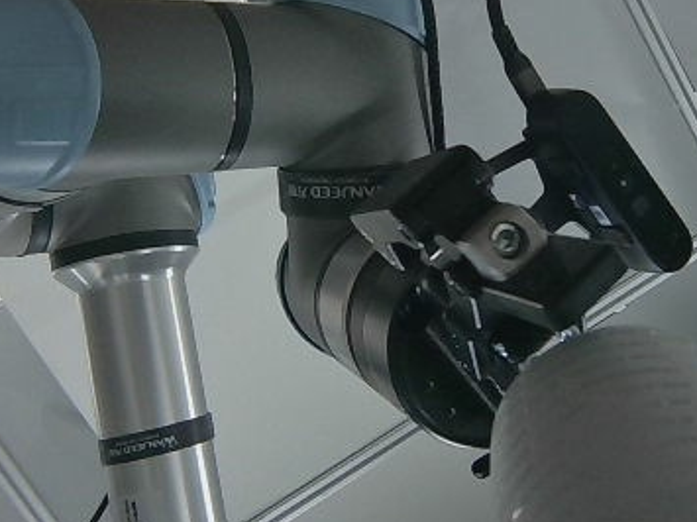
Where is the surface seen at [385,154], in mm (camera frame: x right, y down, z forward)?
(17, -49, 417)

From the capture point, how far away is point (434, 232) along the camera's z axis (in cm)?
25.0

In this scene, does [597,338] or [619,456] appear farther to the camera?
[597,338]

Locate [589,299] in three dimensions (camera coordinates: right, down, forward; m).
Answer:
(0.062, 0.010, 0.231)

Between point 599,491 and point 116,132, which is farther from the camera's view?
point 116,132

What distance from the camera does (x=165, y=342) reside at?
2.104 feet

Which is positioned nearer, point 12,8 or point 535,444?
point 535,444

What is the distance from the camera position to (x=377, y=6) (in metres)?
0.420

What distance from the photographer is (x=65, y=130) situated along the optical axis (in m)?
0.351

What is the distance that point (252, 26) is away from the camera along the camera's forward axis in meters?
0.394

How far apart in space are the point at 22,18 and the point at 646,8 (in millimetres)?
1220

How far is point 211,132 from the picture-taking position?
0.384 metres

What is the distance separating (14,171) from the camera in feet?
1.165

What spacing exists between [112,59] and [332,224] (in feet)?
0.391

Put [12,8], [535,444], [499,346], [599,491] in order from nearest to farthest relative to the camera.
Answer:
[599,491] → [535,444] → [499,346] → [12,8]

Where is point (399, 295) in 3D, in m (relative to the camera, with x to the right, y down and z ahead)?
(0.019, 0.013, 0.342)

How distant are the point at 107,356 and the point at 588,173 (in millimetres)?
399

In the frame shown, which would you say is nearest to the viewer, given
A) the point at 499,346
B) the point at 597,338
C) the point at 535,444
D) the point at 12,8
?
the point at 535,444

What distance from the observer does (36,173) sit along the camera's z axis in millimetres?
359

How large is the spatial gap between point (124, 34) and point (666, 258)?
9.03 inches

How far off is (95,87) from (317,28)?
106 millimetres

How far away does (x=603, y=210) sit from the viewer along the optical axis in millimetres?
352

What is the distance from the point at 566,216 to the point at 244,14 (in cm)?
16.4
